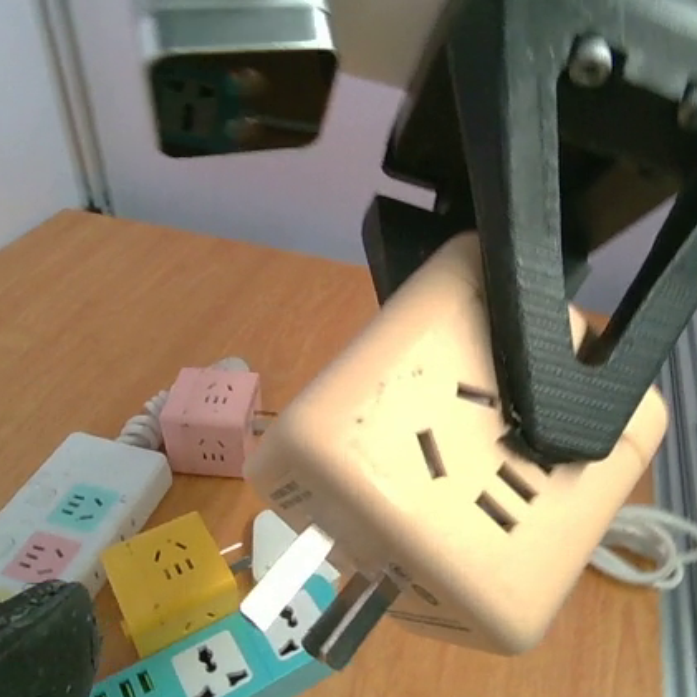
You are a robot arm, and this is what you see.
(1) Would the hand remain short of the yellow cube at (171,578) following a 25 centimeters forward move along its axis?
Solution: No
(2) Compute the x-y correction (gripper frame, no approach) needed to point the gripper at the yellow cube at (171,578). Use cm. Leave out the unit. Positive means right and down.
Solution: (-12.5, 17.4)
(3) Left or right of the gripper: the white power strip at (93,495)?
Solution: left
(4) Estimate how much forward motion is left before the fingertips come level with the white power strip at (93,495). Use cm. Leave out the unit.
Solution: 28.1
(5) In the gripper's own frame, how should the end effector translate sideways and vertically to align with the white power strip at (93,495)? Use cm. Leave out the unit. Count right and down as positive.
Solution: (-20.3, 17.6)
